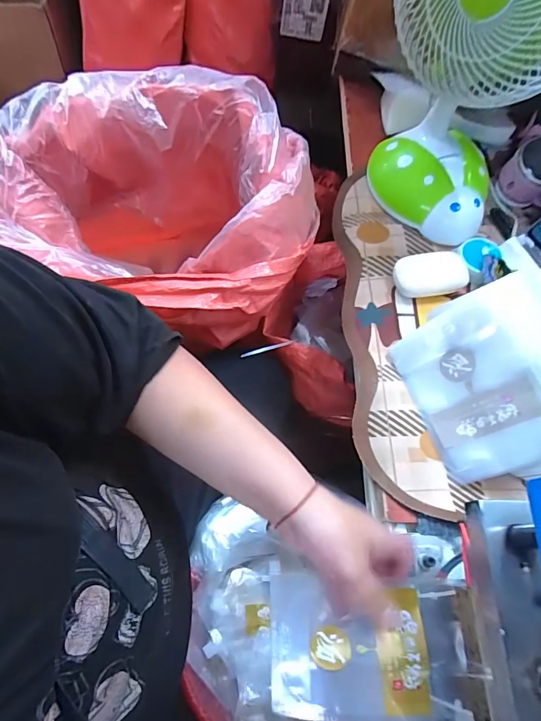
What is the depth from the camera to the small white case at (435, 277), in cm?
53.3
